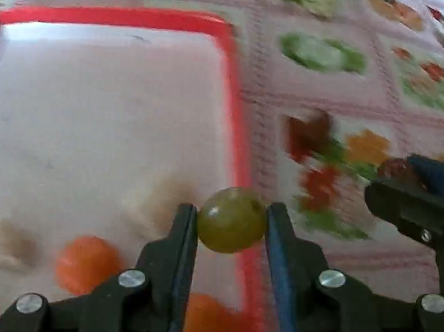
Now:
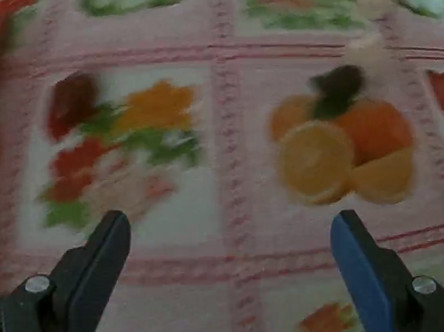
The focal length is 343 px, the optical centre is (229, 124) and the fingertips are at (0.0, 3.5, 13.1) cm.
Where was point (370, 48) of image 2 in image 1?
out of view
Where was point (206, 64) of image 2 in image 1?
[389, 123]
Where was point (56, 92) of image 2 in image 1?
[290, 123]
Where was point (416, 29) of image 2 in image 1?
out of view
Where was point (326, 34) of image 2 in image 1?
out of view
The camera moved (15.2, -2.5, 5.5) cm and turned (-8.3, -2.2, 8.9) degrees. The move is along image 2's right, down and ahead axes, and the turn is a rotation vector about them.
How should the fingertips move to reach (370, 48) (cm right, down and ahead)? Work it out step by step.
Same point in image 1: out of view, so can't triangulate
Estimated depth ≈ 18.7 cm
Right of the camera ≈ 8.3 cm
Down from the camera ≈ -4.6 cm
From the fingertips = (right, down, depth) - fingertips = (8.3, -4.6, 18.7) - (0.0, 3.5, 13.1) = (8.3, -8.1, 5.6) cm
Would closing now pinch that exact spot? no
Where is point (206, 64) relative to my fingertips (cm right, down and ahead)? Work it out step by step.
Same point in image 1: (389, 123)
Lens distortion: too large to triangulate
Estimated depth ≈ 19.9 cm
Right of the camera = (x - centre x) * depth / focal length = (206 - 229) * 19.9 / 343 = -1.3 cm
Down from the camera = (y - centre y) * depth / focal length = (64 - 124) * 19.9 / 343 = -3.5 cm
From the fingertips = (right, down, depth) - fingertips = (-1.3, -3.5, 19.9) - (0.0, 3.5, 13.1) = (-1.3, -7.0, 6.8) cm
Would closing now pinch that exact spot? no
